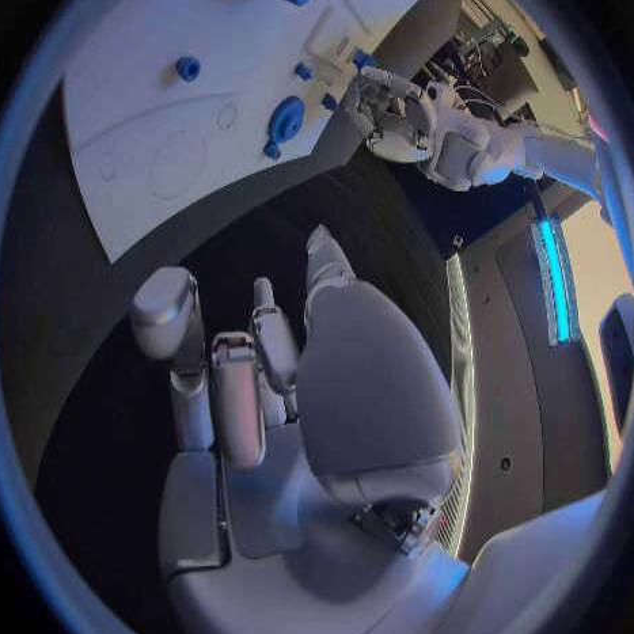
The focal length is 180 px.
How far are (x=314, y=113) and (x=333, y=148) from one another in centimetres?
24.2

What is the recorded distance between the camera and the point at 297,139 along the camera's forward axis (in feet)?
0.868

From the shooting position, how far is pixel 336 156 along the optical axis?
0.515 m

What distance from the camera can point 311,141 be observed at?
1.019 feet

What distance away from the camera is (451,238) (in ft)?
7.457

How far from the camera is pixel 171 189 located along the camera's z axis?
132 mm

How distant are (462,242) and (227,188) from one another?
3226 mm

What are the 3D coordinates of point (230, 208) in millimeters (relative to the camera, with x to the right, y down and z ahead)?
(-148, -149, 271)

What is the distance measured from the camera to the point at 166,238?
0.584ft

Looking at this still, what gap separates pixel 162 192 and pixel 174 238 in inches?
3.27

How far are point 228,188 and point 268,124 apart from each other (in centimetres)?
9.5

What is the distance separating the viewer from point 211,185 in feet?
0.598

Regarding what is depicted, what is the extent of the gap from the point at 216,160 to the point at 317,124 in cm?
21.3

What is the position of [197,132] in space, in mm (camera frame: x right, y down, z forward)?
(-108, -135, 112)

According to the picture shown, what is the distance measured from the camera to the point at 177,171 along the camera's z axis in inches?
4.85

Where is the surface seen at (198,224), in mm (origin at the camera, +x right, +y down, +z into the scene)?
(-175, -110, 225)

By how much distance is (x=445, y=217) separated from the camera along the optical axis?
218.8 cm

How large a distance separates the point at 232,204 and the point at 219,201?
1.57 inches
